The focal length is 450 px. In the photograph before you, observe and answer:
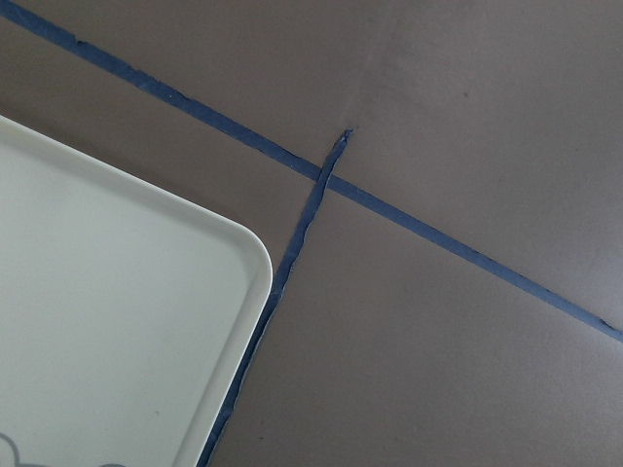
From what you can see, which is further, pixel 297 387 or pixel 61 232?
pixel 297 387

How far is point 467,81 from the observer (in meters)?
0.35

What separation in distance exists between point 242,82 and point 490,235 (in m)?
0.22

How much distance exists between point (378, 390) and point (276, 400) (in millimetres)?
75

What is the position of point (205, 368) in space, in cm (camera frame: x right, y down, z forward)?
(-6.5, 8.1, 27.8)

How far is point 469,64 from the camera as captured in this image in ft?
1.14

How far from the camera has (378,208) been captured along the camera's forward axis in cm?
32.1

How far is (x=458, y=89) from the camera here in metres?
0.34

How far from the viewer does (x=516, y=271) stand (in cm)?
36.4

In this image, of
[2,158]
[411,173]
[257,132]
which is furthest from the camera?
[411,173]

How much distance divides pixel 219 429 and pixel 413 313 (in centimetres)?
15.5

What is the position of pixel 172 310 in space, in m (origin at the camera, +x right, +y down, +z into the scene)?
(-0.083, 0.045, 0.271)

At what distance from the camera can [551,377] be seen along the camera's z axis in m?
0.38

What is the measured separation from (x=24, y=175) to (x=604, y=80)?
454 mm

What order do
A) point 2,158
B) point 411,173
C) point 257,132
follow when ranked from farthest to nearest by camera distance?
point 411,173 > point 257,132 > point 2,158

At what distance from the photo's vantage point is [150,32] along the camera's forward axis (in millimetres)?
268

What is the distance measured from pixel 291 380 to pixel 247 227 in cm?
10.6

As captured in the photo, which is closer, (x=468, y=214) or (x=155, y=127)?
(x=155, y=127)

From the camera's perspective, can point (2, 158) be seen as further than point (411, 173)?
No

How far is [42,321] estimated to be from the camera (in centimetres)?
24.8

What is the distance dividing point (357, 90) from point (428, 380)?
217mm

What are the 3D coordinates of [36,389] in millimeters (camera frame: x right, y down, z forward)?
(-151, 84, 248)

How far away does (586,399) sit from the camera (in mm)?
393
